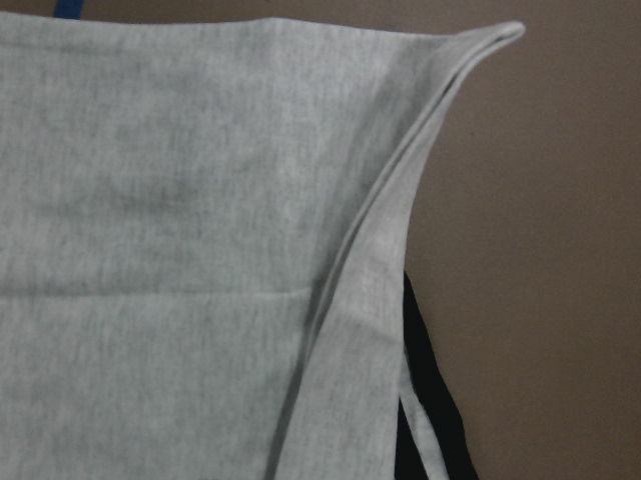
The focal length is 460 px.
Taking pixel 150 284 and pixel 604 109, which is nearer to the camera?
pixel 150 284

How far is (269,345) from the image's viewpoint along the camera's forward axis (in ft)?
0.535

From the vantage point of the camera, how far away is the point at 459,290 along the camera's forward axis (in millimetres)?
190

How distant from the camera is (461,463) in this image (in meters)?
0.171

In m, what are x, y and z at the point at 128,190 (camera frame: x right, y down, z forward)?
(-0.068, -0.017, 0.163)

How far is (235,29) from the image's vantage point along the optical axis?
169 millimetres

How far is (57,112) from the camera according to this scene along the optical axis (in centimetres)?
16.6

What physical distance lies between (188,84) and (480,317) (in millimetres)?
144

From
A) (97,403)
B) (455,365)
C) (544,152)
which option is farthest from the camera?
(544,152)

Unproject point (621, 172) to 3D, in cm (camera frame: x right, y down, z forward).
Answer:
(14.2, -3.1, 21.8)

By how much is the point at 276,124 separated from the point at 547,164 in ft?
0.415

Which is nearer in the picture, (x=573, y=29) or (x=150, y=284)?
(x=150, y=284)

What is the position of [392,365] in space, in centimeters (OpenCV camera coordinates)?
(2.5, 4.6, 16.8)

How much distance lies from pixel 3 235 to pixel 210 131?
3.08 inches

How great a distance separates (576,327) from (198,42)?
190 mm

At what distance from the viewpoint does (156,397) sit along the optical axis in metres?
0.157

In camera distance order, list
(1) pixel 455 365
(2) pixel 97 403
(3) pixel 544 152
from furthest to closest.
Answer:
(3) pixel 544 152 > (1) pixel 455 365 > (2) pixel 97 403

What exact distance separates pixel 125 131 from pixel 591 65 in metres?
0.218

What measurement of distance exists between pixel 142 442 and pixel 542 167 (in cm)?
19.6

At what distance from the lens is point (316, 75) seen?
6.75 inches

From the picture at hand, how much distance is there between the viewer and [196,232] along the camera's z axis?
16.5 cm

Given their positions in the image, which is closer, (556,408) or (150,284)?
(150,284)

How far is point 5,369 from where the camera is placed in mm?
151
